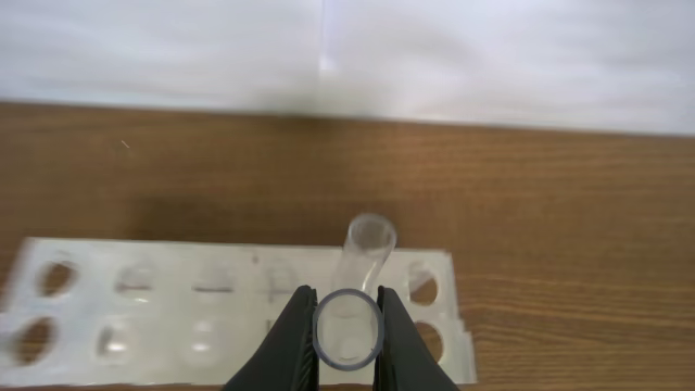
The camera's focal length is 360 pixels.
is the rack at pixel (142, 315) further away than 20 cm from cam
nope

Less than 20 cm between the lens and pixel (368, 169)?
nope

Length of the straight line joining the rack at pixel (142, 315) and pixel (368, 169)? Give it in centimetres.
19.0

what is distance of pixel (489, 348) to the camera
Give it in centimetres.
23.5

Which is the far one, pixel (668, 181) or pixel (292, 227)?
pixel (668, 181)

